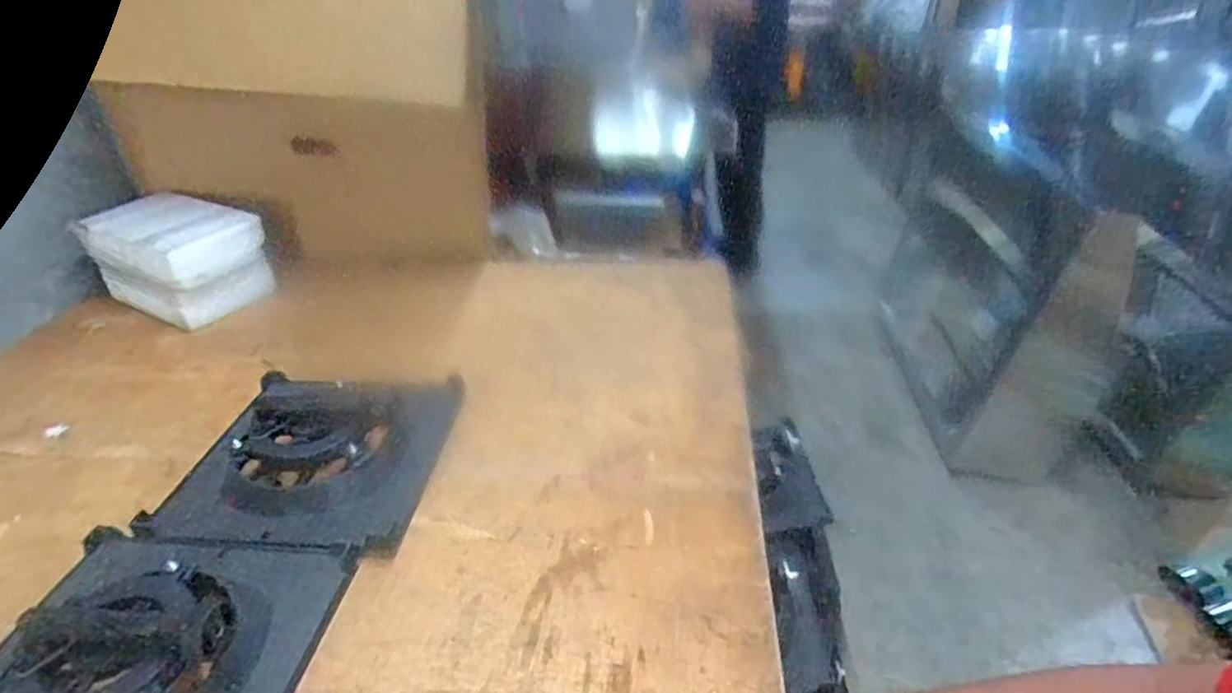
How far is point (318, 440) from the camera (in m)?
0.755
